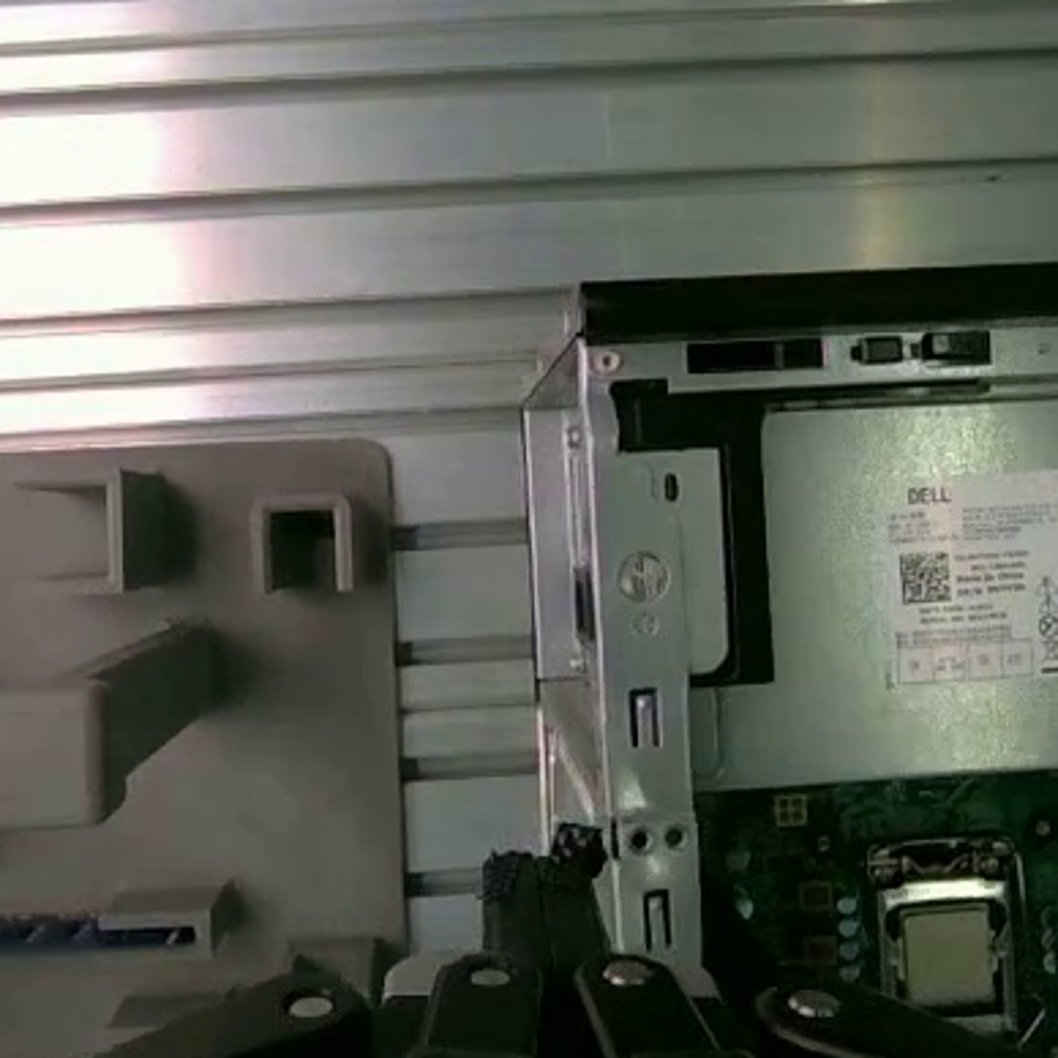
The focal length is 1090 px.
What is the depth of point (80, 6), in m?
0.38
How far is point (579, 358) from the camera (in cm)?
21.3
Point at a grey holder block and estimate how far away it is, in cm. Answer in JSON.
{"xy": [55, 751], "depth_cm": 22.7}
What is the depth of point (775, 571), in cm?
21.8
